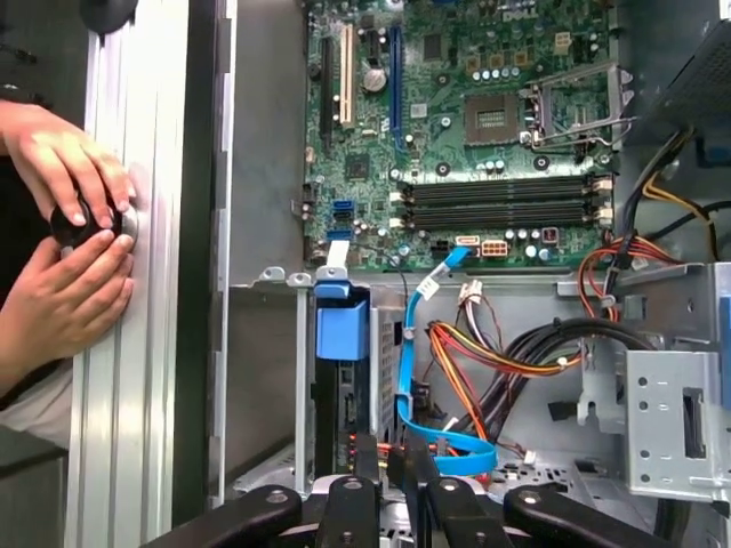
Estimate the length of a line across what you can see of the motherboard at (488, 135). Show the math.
True size ≈ 24.9 cm
Edges: (306, 135), (620, 135)
Size in pixels = 620 − 306 = 314 px
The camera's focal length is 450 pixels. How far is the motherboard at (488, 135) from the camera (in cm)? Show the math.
Depth = focal length × true size ÷ size in pixels = 450 × 24.9 ÷ 314 = 35.7 cm
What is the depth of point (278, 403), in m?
0.348
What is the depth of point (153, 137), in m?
0.467
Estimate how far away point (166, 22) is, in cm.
47.1
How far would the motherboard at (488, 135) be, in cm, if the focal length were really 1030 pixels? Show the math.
Depth = focal length × true size ÷ size in pixels = 1030 × 24.9 ÷ 314 = 81.7 cm
